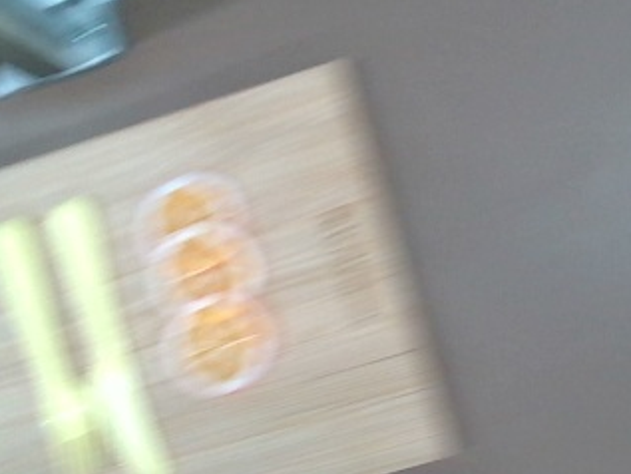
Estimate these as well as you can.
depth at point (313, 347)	18 inches.
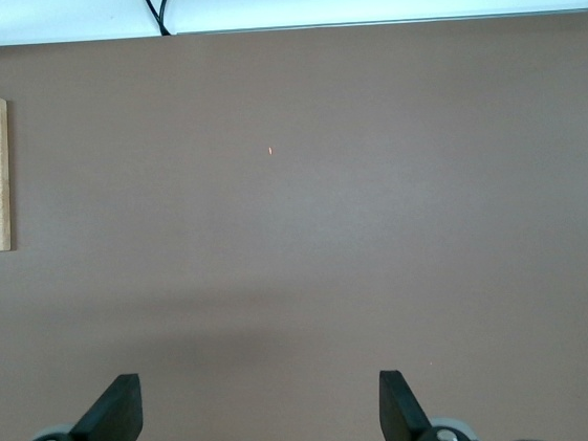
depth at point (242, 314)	25 inches.
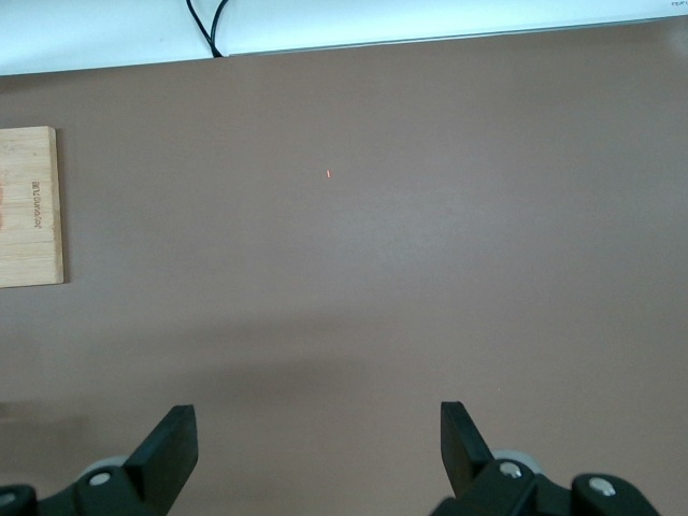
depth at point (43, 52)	25 inches.
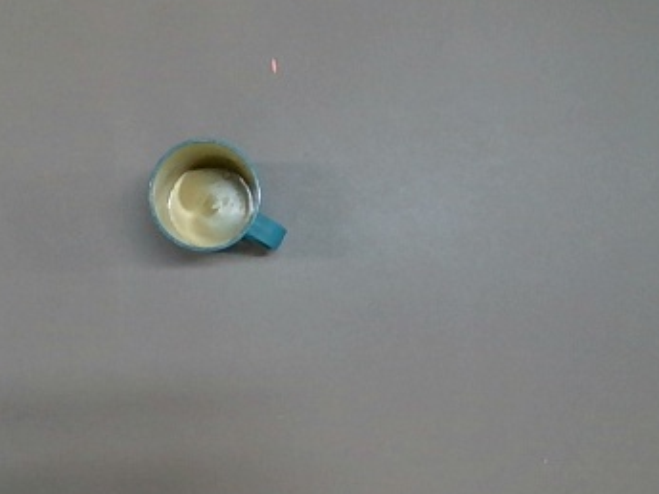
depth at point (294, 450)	25 inches.
